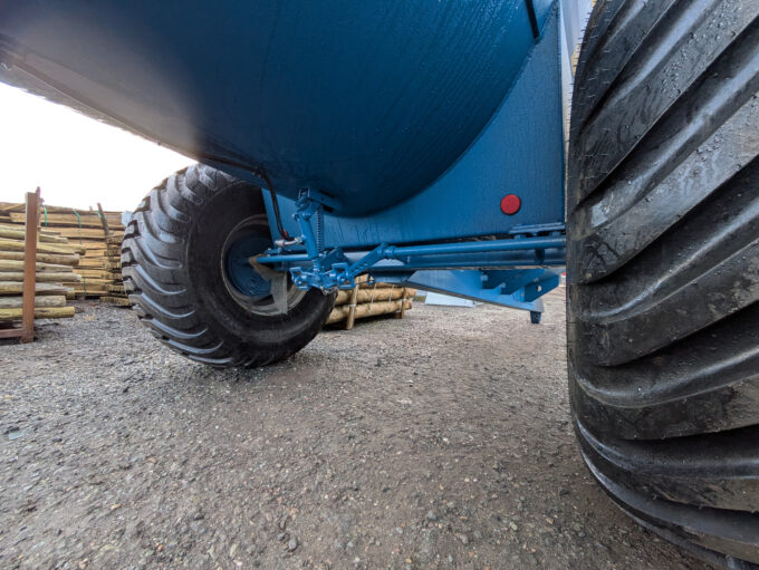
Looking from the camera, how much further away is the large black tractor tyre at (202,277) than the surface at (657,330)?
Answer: approximately 143.0cm
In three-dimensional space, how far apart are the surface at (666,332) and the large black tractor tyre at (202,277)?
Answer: approximately 227.5cm
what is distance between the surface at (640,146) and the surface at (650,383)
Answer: approximately 59.8cm
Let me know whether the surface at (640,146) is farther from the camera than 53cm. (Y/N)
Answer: Y
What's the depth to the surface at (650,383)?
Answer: approximately 100.6cm
